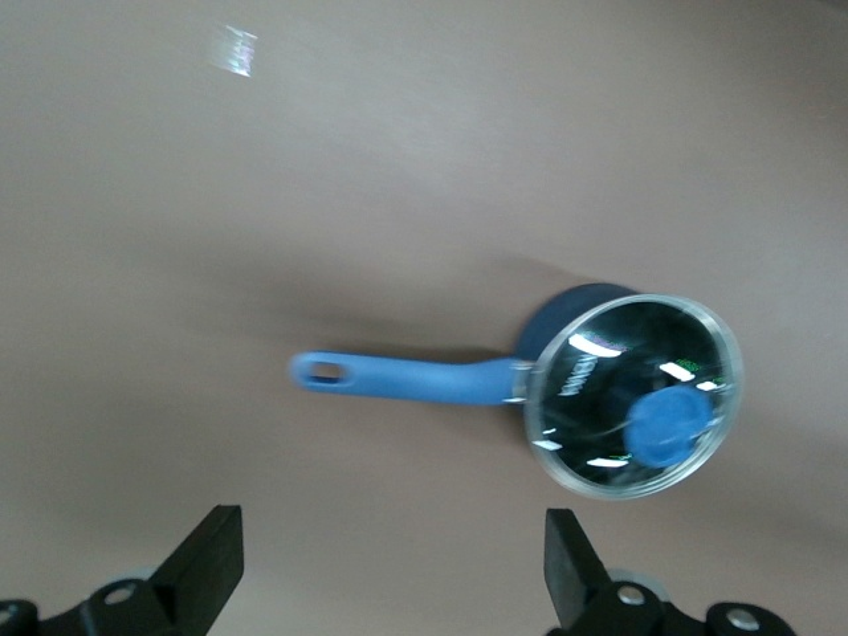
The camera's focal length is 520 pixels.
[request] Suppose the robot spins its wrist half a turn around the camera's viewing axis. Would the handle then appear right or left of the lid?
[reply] right
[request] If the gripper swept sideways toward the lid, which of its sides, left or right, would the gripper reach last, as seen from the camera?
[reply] right
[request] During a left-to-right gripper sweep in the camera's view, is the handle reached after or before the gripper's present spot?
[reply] before
